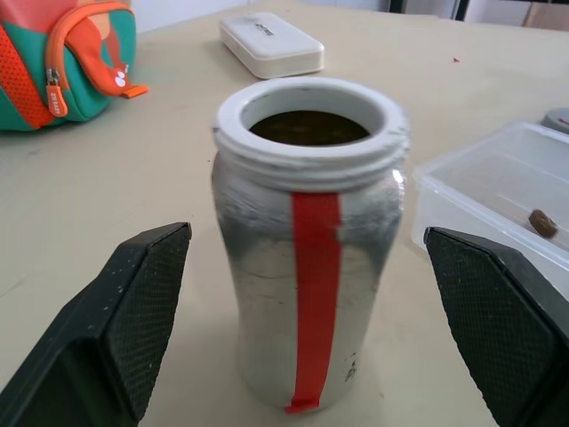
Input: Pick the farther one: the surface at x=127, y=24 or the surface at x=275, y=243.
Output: the surface at x=127, y=24
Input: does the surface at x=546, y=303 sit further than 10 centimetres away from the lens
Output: no
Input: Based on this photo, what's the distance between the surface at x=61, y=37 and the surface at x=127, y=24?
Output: 14.8 centimetres
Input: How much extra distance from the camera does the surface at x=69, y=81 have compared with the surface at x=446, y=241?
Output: 19.6 centimetres
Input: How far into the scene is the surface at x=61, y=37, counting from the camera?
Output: 27.6 centimetres
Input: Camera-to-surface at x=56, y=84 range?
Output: 27.8 centimetres
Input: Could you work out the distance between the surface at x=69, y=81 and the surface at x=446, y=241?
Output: 31.5 centimetres
